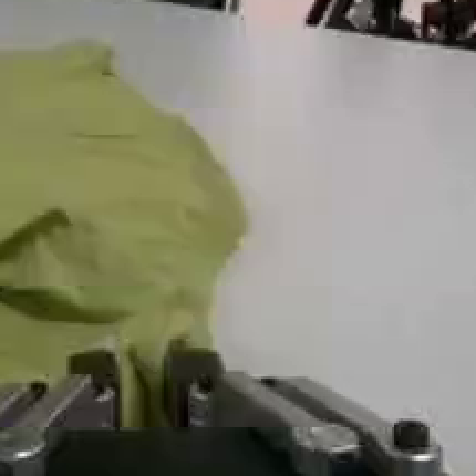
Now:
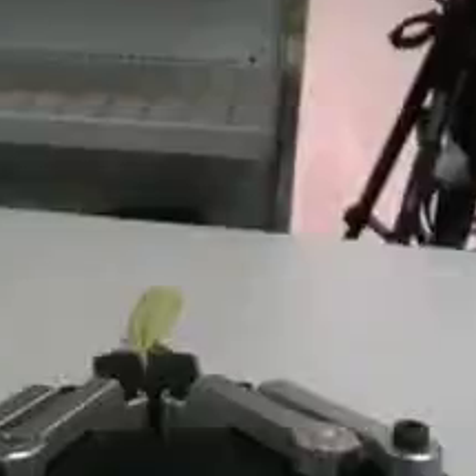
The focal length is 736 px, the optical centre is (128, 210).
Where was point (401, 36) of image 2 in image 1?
out of view
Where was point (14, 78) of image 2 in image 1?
out of view
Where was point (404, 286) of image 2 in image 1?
[282, 43]
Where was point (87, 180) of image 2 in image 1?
hidden
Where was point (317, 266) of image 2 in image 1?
[226, 28]
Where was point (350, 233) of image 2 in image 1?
hidden
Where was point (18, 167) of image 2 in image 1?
out of view
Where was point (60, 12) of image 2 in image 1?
out of view
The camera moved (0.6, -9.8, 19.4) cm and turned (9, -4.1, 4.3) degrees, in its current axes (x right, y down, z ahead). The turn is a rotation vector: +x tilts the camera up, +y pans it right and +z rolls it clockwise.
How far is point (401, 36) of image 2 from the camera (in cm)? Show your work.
Same point in image 1: out of view, so can't triangulate
Estimated depth ≈ 114.4 cm
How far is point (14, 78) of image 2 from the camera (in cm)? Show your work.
Same point in image 1: out of view, so can't triangulate
Estimated depth ≈ 118.9 cm
